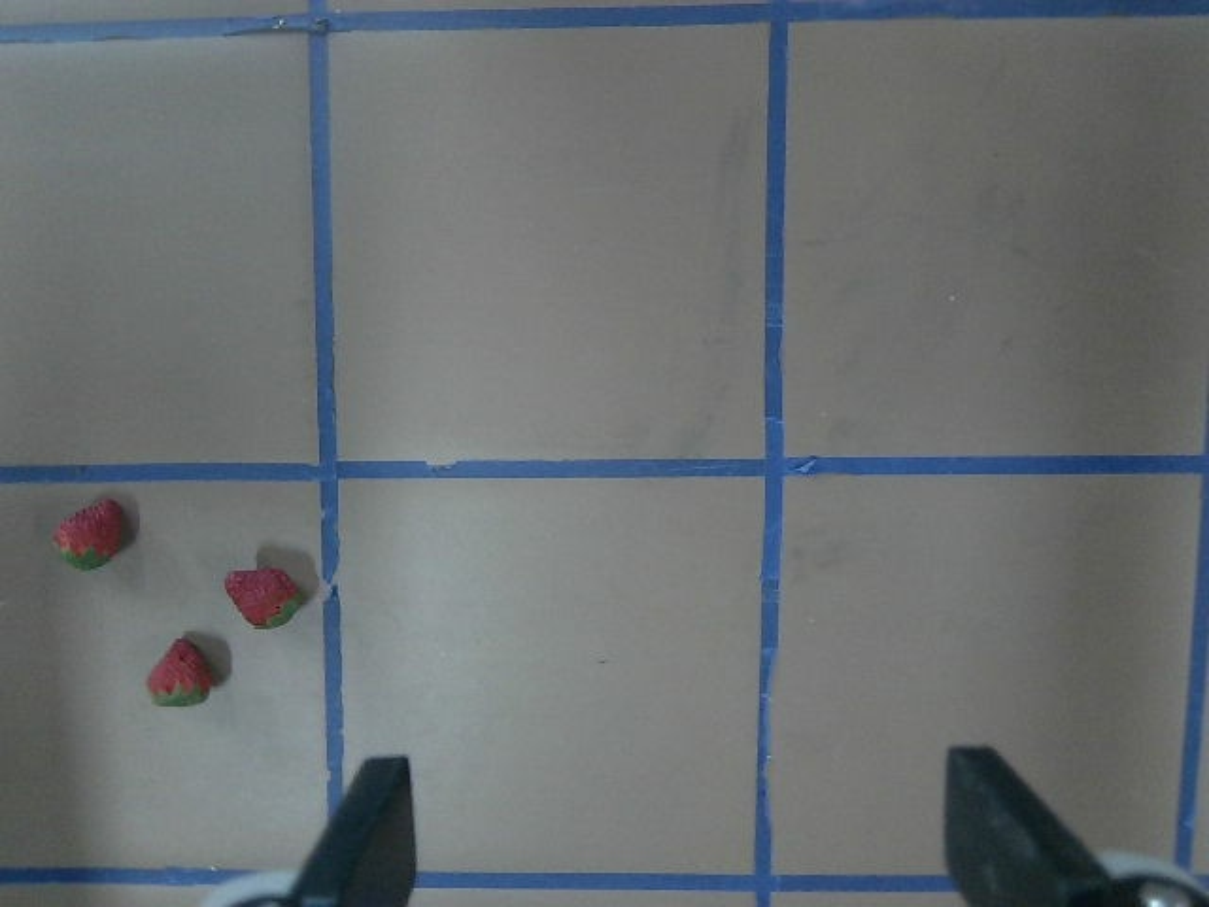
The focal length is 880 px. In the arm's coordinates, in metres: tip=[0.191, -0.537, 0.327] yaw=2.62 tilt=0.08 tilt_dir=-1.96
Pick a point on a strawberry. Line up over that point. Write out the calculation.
Strawberry: pixel (89, 533)
Going straight down, the gripper lands at: (643, 548)
Offset right in the image ~ -0.294 m
Offset up in the image ~ 0.018 m
Image right, in the arm's axes = (cos(yaw), sin(yaw)) = (cos(2.62), sin(2.62)) = (-0.867, 0.498)
Image up, in the arm's axes = (-sin(yaw), cos(yaw)) = (-0.498, -0.867)
Move = offset right * image right + offset up * image up = -0.294 * (-0.867, 0.498) + 0.018 * (-0.498, -0.867) = (0.246, -0.162) m
Goal = tip + move = (0.191, -0.537) + (0.246, -0.162) = (0.437, -0.699) m
Length of the move = sqrt(0.246**2 + (-0.162)**2) = 0.295 m
Lined up before the move (within 0.02 m)? 0.295 >= 0.02, so no
